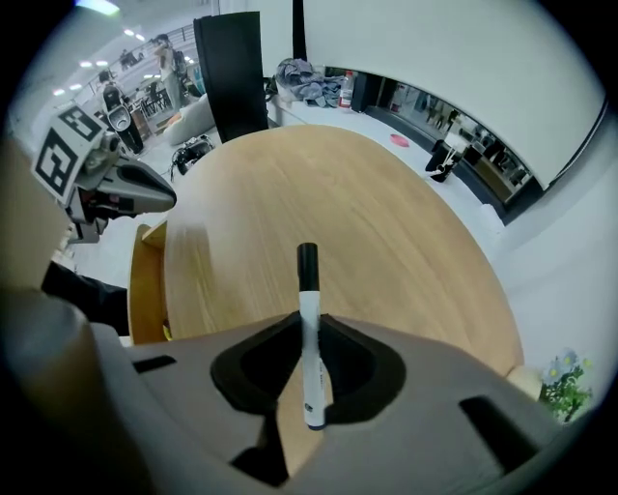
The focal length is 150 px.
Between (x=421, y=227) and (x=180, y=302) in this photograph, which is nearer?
(x=180, y=302)

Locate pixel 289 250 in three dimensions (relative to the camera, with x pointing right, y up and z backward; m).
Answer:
(-0.025, -0.009, -0.172)

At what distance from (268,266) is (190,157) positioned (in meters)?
1.419

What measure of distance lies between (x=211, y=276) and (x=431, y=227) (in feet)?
1.071

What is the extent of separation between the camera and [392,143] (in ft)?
1.593

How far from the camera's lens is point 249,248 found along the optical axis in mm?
172

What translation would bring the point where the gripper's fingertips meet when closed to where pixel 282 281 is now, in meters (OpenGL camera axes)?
(-0.024, 0.011, -0.048)

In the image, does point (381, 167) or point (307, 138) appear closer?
point (381, 167)

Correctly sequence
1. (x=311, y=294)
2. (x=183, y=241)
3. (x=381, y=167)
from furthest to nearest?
(x=381, y=167) → (x=183, y=241) → (x=311, y=294)

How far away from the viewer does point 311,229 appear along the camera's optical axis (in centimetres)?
18.8

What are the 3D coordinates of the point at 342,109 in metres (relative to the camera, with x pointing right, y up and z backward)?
(0.182, 0.760, -0.647)

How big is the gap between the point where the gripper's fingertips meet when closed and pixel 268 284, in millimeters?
61

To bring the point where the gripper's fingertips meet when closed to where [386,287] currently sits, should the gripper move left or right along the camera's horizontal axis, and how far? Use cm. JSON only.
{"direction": "right", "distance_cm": 9.6}

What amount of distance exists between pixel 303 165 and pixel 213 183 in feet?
0.559

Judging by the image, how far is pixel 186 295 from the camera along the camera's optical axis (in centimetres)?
13.9

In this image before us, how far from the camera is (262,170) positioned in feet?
0.801

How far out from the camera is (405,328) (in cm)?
13.3

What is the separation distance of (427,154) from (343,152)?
52.1cm

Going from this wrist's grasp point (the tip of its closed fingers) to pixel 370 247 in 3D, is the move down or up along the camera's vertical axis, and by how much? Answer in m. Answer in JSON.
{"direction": "up", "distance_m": 0.047}

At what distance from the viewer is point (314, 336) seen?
0.100m

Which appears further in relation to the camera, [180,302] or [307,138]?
[307,138]

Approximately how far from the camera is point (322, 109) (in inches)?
25.70

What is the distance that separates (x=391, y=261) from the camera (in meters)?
0.170

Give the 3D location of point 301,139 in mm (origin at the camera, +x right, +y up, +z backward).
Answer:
(-21, 249, -307)

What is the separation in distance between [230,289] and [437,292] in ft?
0.849

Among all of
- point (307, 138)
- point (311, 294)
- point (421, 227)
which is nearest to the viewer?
point (311, 294)

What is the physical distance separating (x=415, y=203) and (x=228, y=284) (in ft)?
1.027
